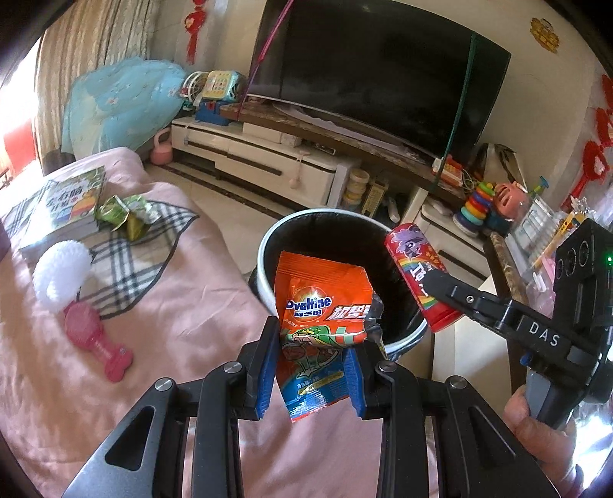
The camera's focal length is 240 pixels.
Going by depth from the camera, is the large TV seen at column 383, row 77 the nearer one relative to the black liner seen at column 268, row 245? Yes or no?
No
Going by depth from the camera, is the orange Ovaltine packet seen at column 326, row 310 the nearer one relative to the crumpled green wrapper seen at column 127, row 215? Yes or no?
Yes
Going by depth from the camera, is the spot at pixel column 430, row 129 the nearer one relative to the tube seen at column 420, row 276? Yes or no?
No
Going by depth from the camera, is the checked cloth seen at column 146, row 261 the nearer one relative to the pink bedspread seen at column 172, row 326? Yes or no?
No
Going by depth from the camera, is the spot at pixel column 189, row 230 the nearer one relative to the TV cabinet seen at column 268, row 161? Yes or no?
Yes
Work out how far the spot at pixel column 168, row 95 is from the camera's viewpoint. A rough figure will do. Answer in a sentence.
Seen from the camera, the spot at pixel column 168, row 95 lies at a depth of 103 centimeters.
